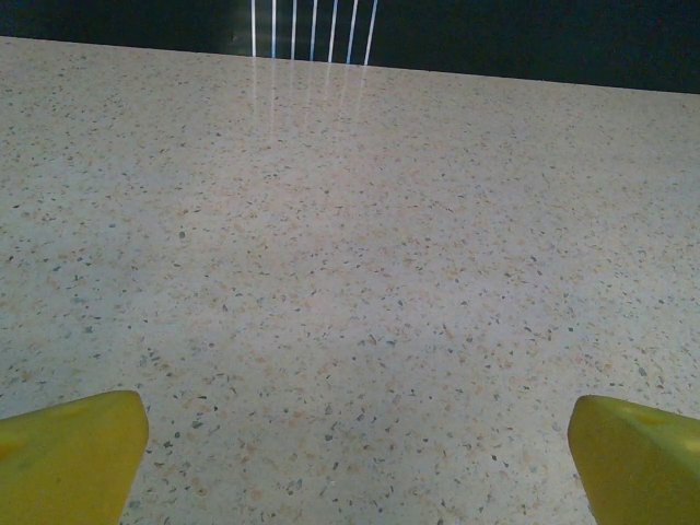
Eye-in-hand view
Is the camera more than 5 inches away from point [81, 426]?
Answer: no
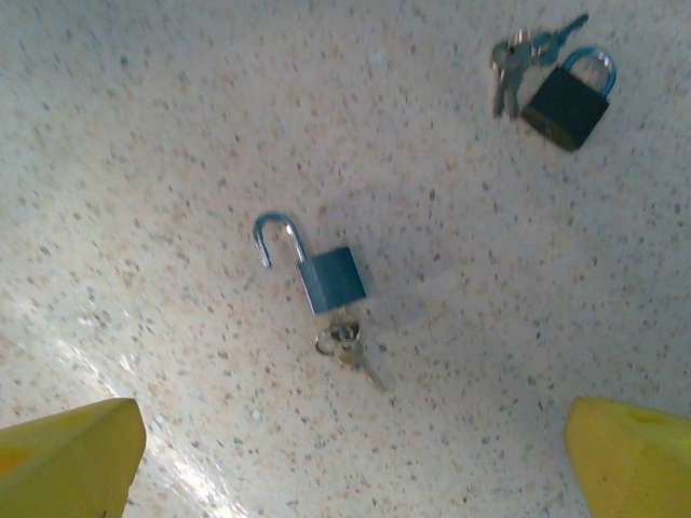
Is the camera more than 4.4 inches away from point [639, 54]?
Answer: yes
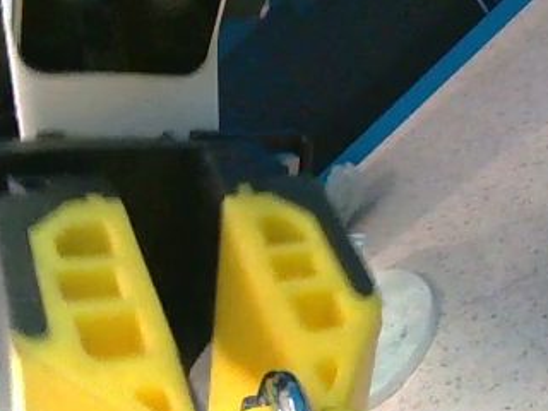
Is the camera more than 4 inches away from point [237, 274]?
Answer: yes
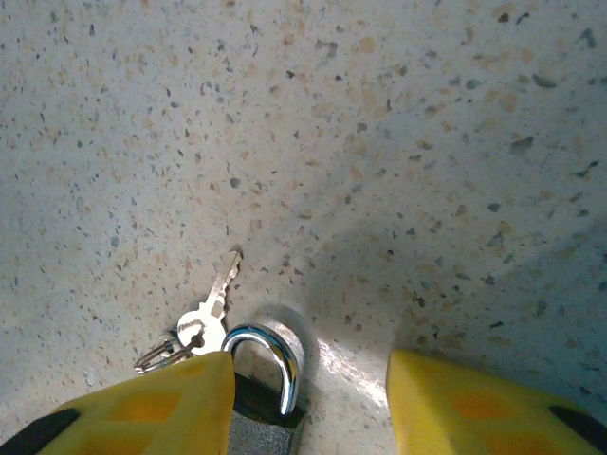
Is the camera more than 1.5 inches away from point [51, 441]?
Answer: yes
